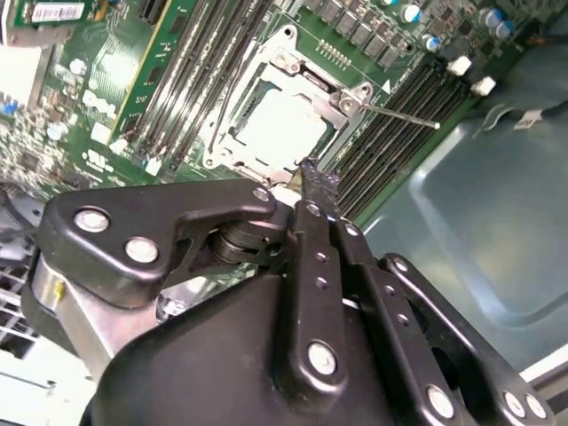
> From the camera, how far is the spot at pixel (22, 275)?
0.270 metres.
> Tell me the distance from the viewpoint to the spot at pixel (57, 126).
0.222 metres.
> Estimate depth: the spot at pixel (182, 217).
0.086 metres.
> Say the depth of the spot at pixel (536, 287).
0.136 metres.
> Given the spot at pixel (90, 137) and the spot at pixel (503, 35), return the one farther from the camera.
The spot at pixel (90, 137).
> Please tell me the depth of the spot at pixel (303, 43) as seen from the camera.
0.197 metres.
> how far away is the spot at pixel (22, 275) from the spot at pixel (182, 217)
0.260 metres.
